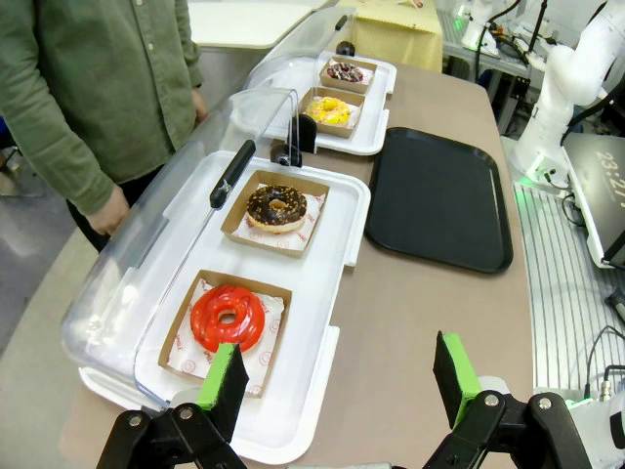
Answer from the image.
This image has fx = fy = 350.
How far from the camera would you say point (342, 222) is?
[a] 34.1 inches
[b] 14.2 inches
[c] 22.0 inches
[c]

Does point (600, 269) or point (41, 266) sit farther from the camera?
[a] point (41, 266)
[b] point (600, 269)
[a]

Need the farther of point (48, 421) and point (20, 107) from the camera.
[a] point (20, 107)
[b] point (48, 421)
[b]

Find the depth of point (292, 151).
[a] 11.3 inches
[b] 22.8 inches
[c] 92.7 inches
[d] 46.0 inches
[b]

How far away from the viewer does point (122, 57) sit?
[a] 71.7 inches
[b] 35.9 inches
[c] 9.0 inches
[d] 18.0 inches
[d]

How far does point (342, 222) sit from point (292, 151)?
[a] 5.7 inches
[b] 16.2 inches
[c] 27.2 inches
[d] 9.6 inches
[a]

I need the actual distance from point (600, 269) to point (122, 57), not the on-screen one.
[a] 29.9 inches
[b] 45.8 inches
[b]

